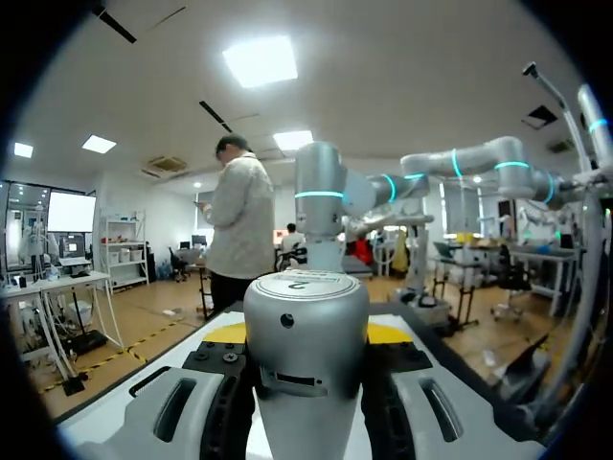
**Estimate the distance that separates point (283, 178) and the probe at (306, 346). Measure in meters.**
5.19 m.

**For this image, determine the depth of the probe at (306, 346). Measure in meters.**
0.07 m.

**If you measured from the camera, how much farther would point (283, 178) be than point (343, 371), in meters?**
4.91 m.

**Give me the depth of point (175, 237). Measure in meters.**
4.85 m.

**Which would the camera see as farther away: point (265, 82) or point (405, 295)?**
Point (405, 295).

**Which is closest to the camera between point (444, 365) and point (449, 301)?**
Point (444, 365).

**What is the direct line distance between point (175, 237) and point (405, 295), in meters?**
5.70 m.

